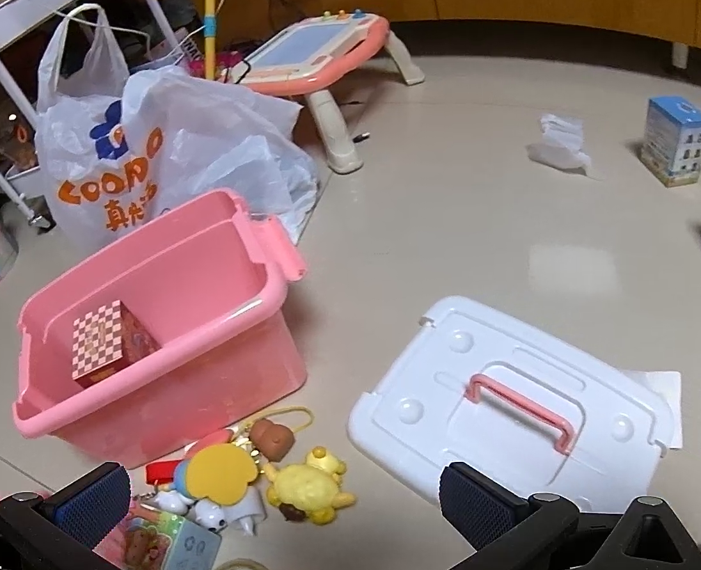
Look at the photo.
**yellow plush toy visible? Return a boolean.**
true

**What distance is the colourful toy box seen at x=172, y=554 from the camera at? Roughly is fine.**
About 313 millimeters.

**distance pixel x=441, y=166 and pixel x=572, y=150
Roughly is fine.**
Approximately 192 millimeters.

